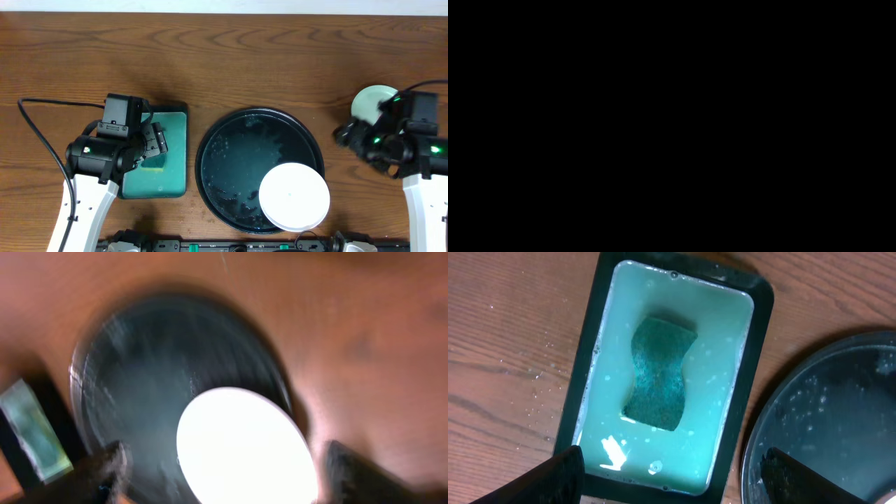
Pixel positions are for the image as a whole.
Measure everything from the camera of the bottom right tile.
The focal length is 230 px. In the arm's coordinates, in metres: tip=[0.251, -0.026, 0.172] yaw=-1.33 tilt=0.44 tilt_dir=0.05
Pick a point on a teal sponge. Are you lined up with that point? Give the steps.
Teal sponge: at (657, 372)
Where the gripper would land: (659, 404)
Error right in the picture ≈ -0.003 m
Error up in the picture ≈ 0.036 m
Picture right, in the arm's axes = (cos(yaw), sin(yaw)) = (cos(-1.33), sin(-1.33)) = (0.238, -0.971)
Picture up, in the arm's axes = (-sin(yaw), cos(yaw)) = (0.971, 0.238)
Move = error right · picture right + error up · picture up = -0.003 · (0.238, -0.971) + 0.036 · (0.971, 0.238) = (0.034, 0.011) m
Target = tip + move = (0.251, -0.026) + (0.034, 0.011) = (0.285, -0.015) m
Length of the move = √(0.034² + 0.011²) = 0.036 m
Lined up (within 0.02 m)? 0.036 ≥ 0.02, so no
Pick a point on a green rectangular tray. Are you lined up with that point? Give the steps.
Green rectangular tray: at (588, 356)
Where the gripper would land: (659, 404)
Error right in the picture ≈ -0.081 m
Error up in the picture ≈ 0.054 m
Picture right, in the arm's axes = (cos(yaw), sin(yaw)) = (cos(-1.33), sin(-1.33)) = (0.238, -0.971)
Picture up, in the arm's axes = (-sin(yaw), cos(yaw)) = (0.971, 0.238)
Move = error right · picture right + error up · picture up = -0.081 · (0.238, -0.971) + 0.054 · (0.971, 0.238) = (0.033, 0.092) m
Target = tip + move = (0.251, -0.026) + (0.033, 0.092) = (0.284, 0.066) m
Length of the move = √(0.033² + 0.092²) = 0.098 m
Lined up (within 0.02 m)? 0.098 ≥ 0.02, so no
